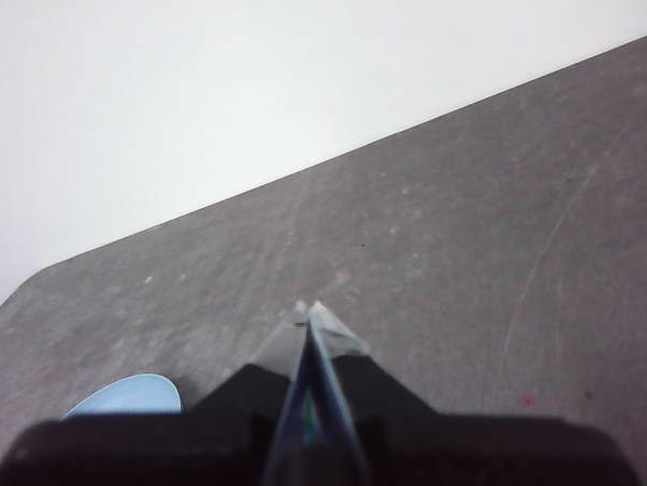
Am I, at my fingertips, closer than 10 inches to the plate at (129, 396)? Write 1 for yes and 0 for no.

0

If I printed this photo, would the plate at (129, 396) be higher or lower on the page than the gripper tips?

lower

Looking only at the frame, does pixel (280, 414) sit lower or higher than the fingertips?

lower

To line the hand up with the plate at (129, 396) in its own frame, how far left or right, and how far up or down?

left 7.3 inches and down 10.9 inches

